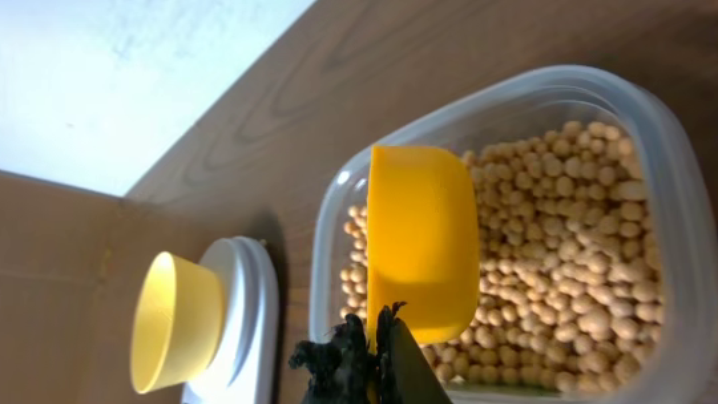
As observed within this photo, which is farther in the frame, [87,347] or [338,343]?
[87,347]

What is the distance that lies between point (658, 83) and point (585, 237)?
90mm

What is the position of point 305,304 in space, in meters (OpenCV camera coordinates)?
(-0.043, 0.083, 0.347)

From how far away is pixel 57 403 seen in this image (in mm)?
921

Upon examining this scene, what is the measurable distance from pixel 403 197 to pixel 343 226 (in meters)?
0.109

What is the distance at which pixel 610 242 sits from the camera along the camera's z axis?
0.446 ft

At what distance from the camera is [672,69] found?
18.0 centimetres

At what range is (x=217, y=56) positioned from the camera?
57.3cm

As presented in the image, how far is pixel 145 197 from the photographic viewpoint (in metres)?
0.894

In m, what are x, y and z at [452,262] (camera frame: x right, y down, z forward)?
(0.025, 0.016, 0.116)

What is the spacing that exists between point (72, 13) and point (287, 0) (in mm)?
266

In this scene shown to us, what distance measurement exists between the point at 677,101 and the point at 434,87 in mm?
146

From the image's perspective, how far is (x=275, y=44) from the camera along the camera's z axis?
53.4 cm

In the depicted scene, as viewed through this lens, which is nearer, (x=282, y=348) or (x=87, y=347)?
(x=282, y=348)

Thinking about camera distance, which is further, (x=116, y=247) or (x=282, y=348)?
(x=116, y=247)

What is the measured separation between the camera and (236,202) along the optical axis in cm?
51.2

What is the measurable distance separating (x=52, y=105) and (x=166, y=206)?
0.794 feet

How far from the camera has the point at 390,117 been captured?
0.321m

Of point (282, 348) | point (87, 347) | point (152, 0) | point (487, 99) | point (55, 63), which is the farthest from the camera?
point (87, 347)

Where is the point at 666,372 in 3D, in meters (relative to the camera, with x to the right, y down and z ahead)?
(0.072, 0.040, 0.100)

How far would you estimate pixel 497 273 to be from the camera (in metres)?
0.170

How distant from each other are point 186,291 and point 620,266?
0.313 m

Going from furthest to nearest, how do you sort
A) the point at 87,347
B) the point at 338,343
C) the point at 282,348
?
the point at 87,347 → the point at 282,348 → the point at 338,343
